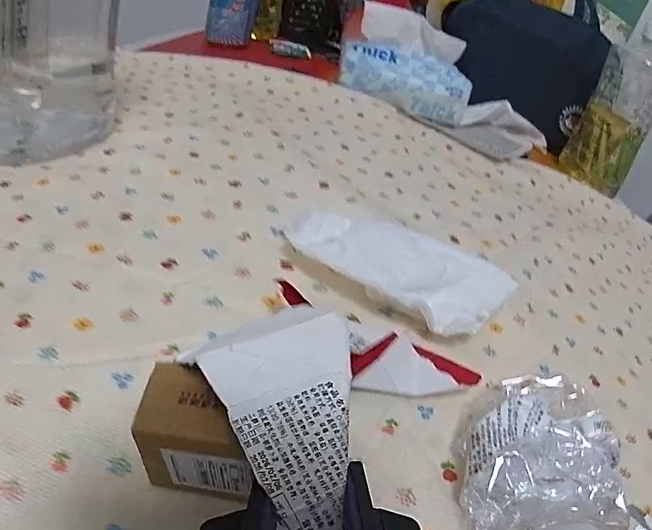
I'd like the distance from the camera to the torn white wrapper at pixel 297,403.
approx. 11.5 cm
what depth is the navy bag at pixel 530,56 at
approx. 53.8 cm
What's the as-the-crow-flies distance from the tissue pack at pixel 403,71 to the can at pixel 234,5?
approx. 25.2 cm
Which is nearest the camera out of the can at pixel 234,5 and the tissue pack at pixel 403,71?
the tissue pack
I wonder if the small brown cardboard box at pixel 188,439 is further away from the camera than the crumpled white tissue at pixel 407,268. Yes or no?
no
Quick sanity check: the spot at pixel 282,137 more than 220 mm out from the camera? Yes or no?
yes
